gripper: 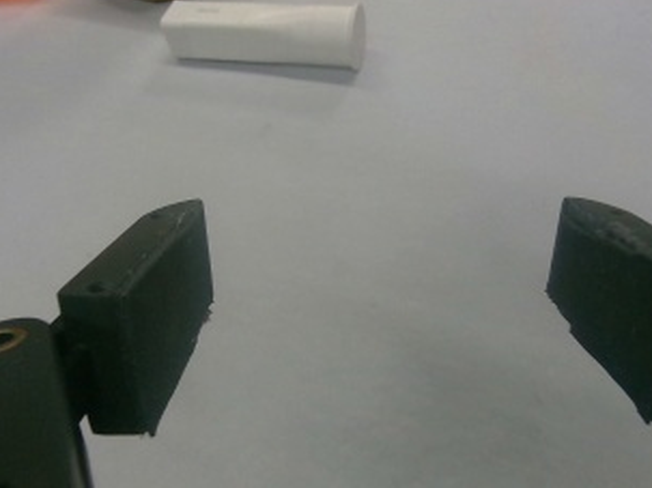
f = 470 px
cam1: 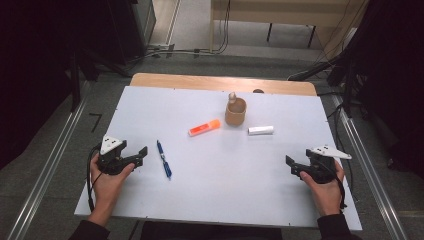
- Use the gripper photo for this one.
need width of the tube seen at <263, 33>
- about 2.5 centimeters
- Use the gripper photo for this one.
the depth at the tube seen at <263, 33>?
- about 19.9 centimeters
